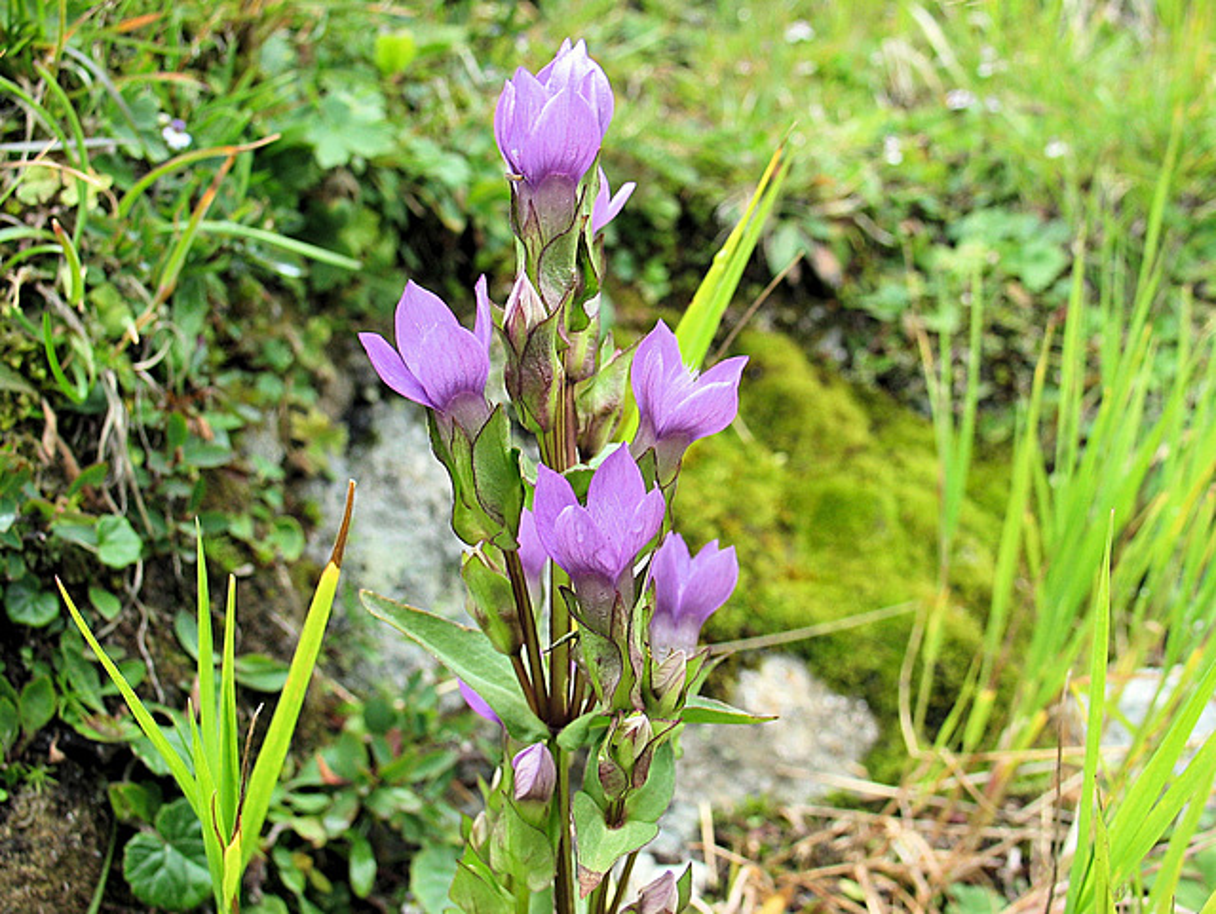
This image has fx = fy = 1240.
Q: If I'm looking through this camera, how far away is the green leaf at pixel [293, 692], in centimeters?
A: 18.8 centimeters, roughly.
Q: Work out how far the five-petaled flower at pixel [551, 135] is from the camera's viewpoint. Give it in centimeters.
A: About 17.5 centimeters.
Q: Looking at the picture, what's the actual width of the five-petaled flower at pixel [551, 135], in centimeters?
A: Something like 1.6 centimeters.
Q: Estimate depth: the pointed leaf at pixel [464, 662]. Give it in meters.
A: Estimated at 0.194 meters.
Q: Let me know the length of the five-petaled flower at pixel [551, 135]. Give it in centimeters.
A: It comes to about 2.9 centimeters.
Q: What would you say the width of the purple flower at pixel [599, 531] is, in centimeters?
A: 1.7 centimeters
